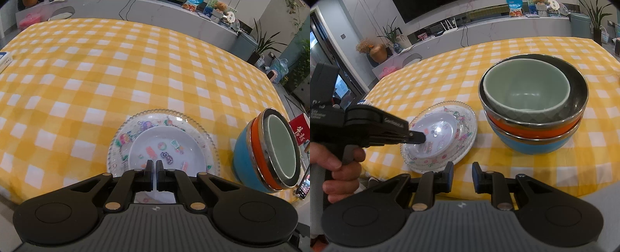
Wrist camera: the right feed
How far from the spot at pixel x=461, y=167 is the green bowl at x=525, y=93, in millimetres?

approx 139 millimetres

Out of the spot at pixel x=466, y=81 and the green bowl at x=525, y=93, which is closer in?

The green bowl at x=525, y=93 is closer to the camera.

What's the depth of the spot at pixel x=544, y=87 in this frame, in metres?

Somewhere near 0.16 metres.

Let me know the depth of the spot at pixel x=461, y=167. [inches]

About 8 inches from the camera.

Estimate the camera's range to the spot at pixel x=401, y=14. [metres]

Close to 1.39 metres.

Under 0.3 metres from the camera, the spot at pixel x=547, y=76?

yes

